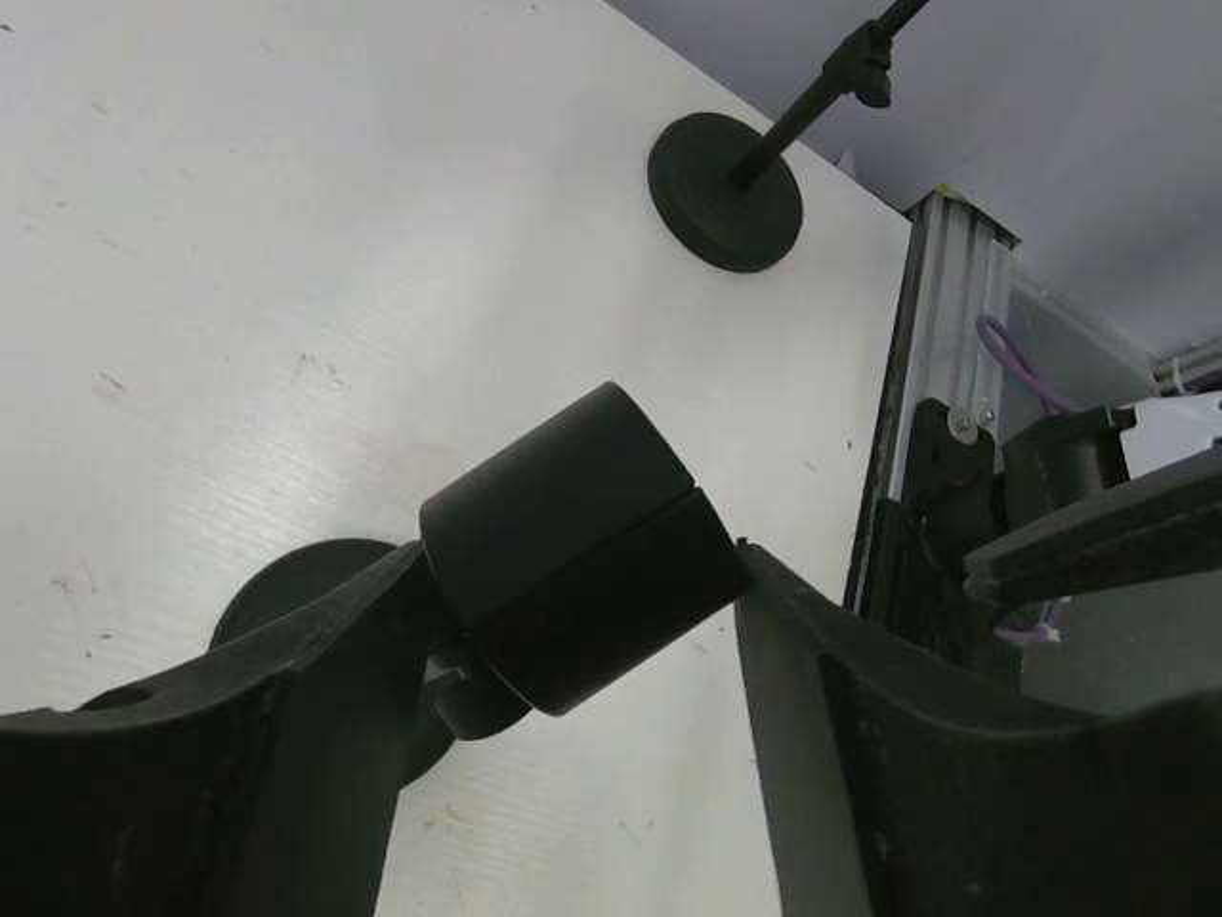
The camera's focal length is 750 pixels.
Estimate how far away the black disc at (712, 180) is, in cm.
48.4
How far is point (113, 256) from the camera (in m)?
0.327
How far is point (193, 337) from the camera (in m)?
0.332
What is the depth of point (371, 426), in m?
0.355
